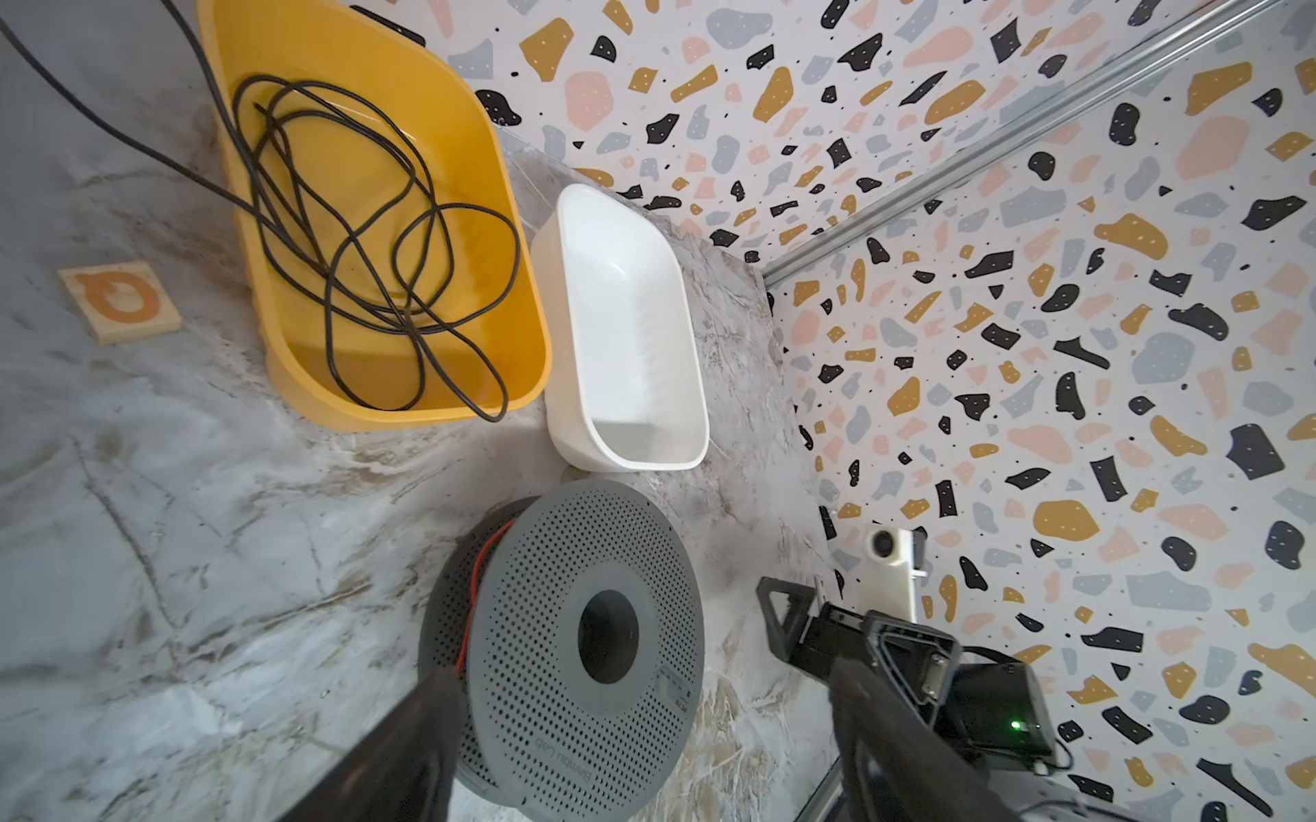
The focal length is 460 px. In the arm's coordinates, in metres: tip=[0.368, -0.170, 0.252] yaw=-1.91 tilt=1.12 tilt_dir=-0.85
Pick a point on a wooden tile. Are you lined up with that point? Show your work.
Wooden tile: pixel (120, 302)
Going straight down, the gripper lands at: (321, 685)
Gap right in the picture ≈ -0.125 m
Gap up in the picture ≈ 0.152 m
Picture right, in the arm's axes = (cos(yaw), sin(yaw)) = (cos(-1.91), sin(-1.91)) = (-0.333, -0.943)
Picture up, in the arm's axes = (-sin(yaw), cos(yaw)) = (0.943, -0.333)
Move = gap right * picture right + gap up * picture up = -0.125 * (-0.333, -0.943) + 0.152 * (0.943, -0.333) = (0.185, 0.067) m
Target = tip + move = (0.368, -0.170) + (0.185, 0.067) = (0.553, -0.103) m
Distance to move = sqrt(0.185^2 + 0.067^2) = 0.197 m
Lined up (within 0.02 m)? 0.197 >= 0.02, so no
